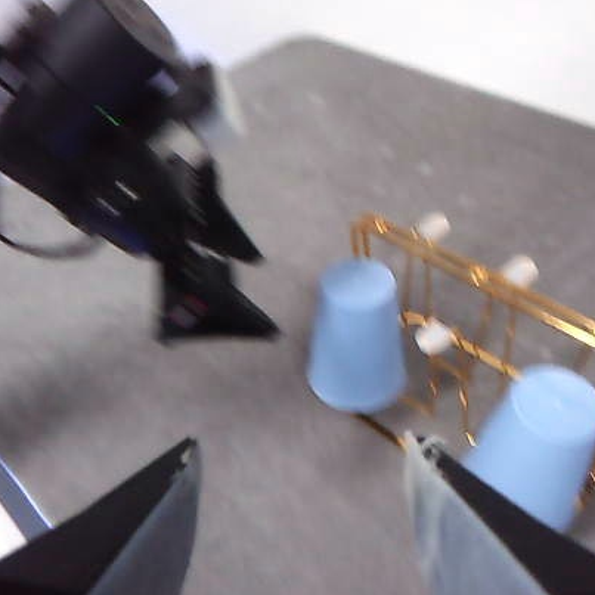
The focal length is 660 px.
From the hand's current position, the blue cup at <356, 372> is to the right.
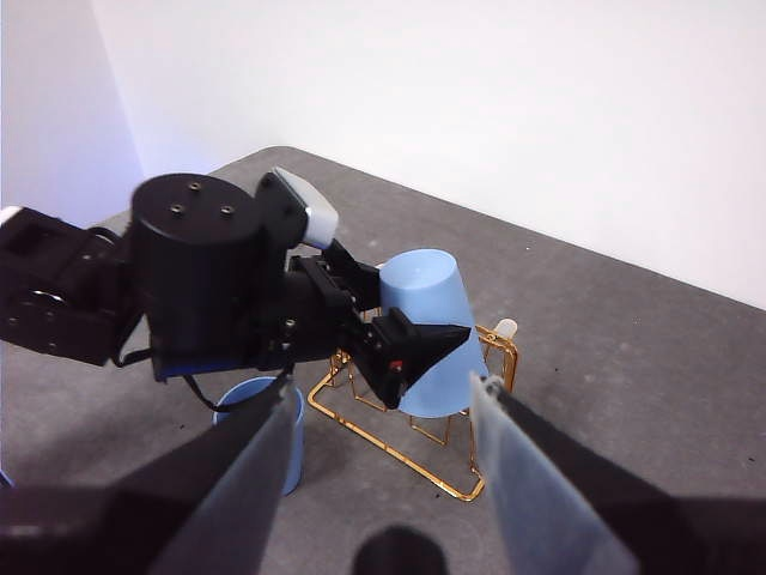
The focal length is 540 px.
From the hand's current position, the blue cup at <237, 392> is to the left.
